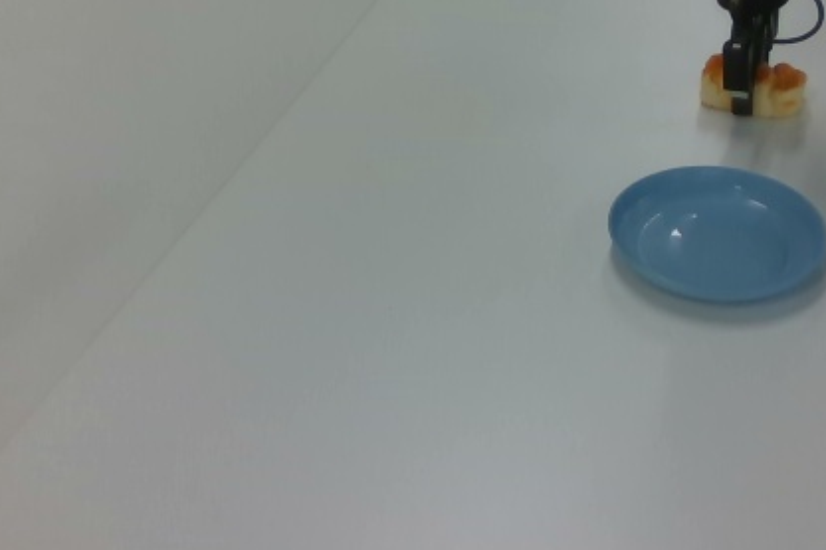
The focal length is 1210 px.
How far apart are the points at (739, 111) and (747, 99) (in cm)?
1.6
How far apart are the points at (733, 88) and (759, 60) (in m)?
0.04
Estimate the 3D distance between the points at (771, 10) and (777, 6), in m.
0.007
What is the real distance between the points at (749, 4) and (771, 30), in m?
0.08
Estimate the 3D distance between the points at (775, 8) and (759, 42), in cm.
4.4
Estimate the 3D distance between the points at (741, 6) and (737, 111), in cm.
12.4
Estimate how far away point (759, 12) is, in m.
1.24
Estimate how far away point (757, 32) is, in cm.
126.7
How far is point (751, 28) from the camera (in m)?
1.25
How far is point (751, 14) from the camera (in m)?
1.24
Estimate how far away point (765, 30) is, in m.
1.27
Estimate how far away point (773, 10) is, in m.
1.24
